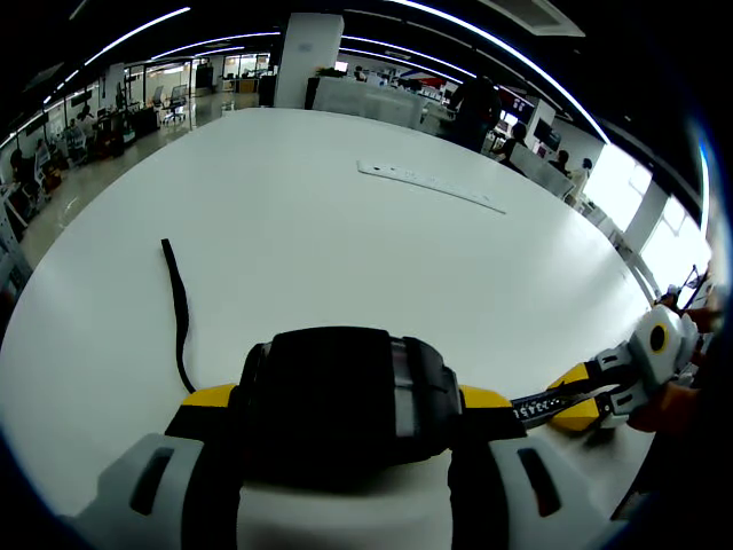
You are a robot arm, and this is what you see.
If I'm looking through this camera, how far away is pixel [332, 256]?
The distance from the camera to pixel [332, 256] is 208 millimeters.
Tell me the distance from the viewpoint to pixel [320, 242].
The camera is separated from pixel [320, 242] by 218 millimeters.
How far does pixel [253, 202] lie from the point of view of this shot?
The distance between the lens and pixel [253, 202] is 243 millimeters.
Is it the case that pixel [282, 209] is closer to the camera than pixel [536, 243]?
yes
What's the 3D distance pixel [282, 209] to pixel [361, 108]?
The Euclidean distance from pixel [282, 209] to pixel [361, 108] measures 836 millimeters.
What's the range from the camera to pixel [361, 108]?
Pixel [361, 108] sits 794 millimeters from the camera.
